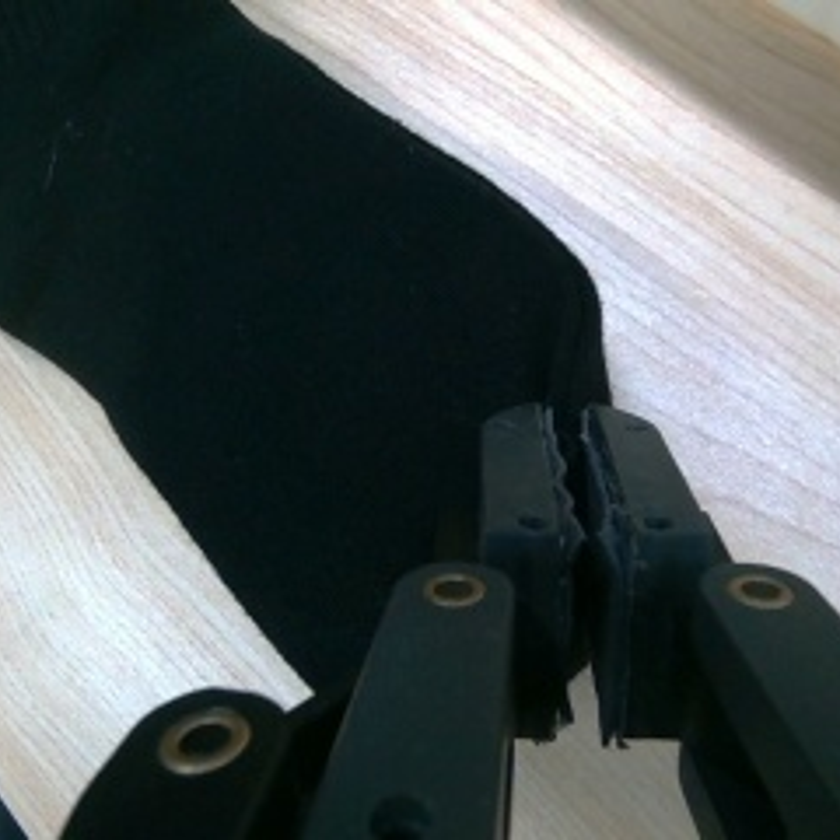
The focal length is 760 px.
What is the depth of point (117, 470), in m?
0.16
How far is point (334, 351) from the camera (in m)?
0.14
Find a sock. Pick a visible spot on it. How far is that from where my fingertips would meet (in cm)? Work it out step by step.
Where the fingertips would meet: pixel (559, 463), depth ≈ 11.2 cm
Sock: pixel (302, 299), depth ≈ 14.3 cm
Forward = object depth - fingertip depth = 14.3 - 11.2 = 3.1 cm
Right of the fingertips ≈ -4.6 cm
Down from the fingertips ≈ -2.9 cm
Straight-line distance = √(forward² + right² + down²) = √(3.1² + (-4.6)² + (-2.9)²) = 6.3 cm
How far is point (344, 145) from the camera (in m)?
0.15
